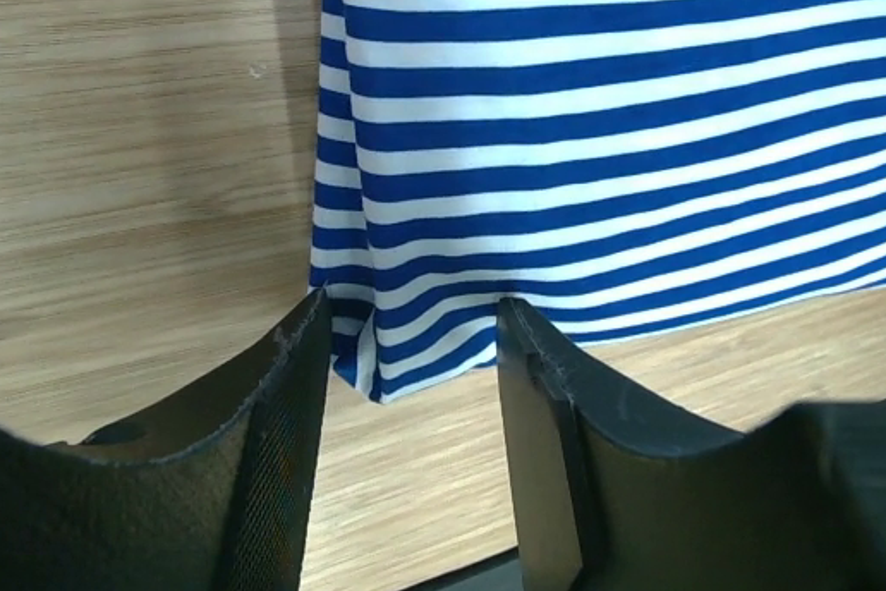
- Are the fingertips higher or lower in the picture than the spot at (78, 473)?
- higher
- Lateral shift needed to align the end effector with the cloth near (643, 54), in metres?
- right 0.048 m
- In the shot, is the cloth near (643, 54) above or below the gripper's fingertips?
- above
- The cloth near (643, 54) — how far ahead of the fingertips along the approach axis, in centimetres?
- around 3.7 cm
